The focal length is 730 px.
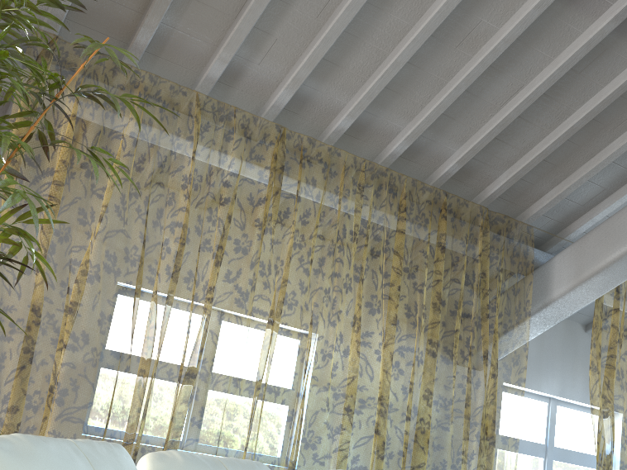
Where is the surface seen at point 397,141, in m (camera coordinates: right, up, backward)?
(0.52, 0.58, -4.56)

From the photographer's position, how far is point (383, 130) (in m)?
4.52

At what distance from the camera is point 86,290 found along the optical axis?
911cm

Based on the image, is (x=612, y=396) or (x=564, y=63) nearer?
(x=564, y=63)

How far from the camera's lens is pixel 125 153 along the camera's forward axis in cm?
967

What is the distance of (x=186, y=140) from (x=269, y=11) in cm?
608

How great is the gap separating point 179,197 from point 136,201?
1.88 ft

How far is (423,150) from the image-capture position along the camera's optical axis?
4.70 metres

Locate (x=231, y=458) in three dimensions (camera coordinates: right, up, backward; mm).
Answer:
(-205, -557, -1812)

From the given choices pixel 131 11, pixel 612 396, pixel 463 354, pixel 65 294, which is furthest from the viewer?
pixel 612 396

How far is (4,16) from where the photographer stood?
2.15 meters

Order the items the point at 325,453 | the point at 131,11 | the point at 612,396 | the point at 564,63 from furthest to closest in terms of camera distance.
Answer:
the point at 612,396, the point at 325,453, the point at 564,63, the point at 131,11

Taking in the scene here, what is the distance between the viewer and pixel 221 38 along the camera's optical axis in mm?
3875

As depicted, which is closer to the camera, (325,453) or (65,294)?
(325,453)

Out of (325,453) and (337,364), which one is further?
(337,364)

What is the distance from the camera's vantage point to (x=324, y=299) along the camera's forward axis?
866 cm

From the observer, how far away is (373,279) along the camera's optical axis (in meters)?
9.93

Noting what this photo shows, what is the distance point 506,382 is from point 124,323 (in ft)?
17.4

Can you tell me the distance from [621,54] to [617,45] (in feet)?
0.26

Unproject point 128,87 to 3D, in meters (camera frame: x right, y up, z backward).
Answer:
(-2.49, 1.99, -9.79)

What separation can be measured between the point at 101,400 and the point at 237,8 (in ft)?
20.9

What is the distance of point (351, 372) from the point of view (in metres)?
13.5

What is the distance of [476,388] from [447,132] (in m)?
5.93
